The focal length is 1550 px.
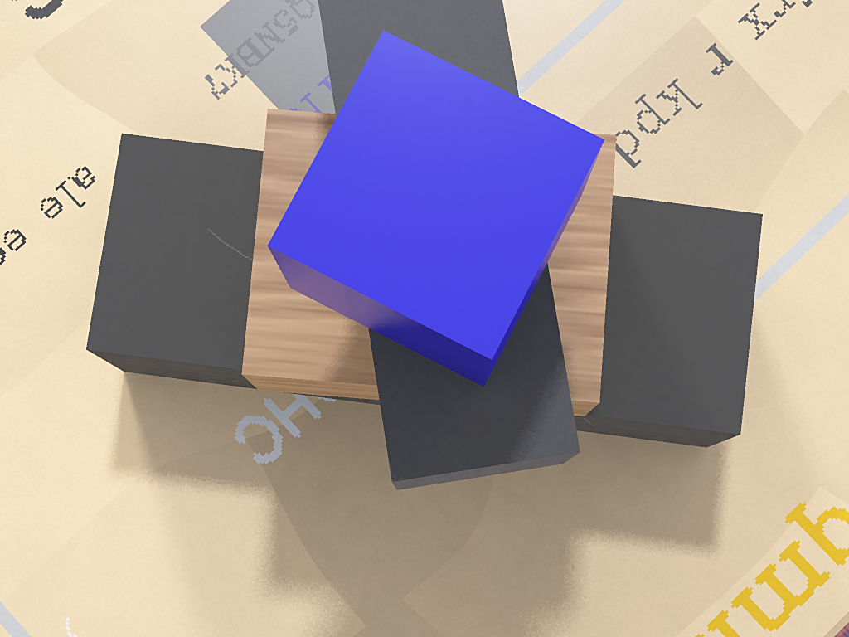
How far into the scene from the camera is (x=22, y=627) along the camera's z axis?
12.83 inches

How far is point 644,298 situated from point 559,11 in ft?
0.266

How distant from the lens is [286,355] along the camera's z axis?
27.0 cm

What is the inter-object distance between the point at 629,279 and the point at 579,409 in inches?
1.22

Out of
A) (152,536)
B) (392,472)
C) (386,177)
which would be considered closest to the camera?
(386,177)

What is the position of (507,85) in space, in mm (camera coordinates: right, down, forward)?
(13, -37, 244)

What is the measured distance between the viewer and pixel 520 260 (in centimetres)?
20.6

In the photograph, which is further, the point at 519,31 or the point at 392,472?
the point at 519,31

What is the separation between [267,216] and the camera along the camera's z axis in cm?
27.4

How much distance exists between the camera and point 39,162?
13.42 inches

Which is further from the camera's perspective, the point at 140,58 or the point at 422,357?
the point at 140,58

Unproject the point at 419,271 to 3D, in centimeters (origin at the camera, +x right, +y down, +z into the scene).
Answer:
(-0.1, -0.6, 20.5)

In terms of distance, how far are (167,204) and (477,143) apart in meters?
0.110

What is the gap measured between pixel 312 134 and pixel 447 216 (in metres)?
0.075

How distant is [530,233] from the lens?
206mm

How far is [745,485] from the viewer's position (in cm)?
32.9

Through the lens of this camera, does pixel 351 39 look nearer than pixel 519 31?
Yes

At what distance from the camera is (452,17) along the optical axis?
0.246 m

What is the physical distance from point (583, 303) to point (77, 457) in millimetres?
123

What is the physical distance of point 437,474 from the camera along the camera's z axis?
23.5 centimetres

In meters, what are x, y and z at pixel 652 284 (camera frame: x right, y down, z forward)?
(0.044, -0.007, 0.299)

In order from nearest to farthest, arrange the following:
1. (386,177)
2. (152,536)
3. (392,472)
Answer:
(386,177) < (392,472) < (152,536)

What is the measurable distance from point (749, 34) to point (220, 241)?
0.130m
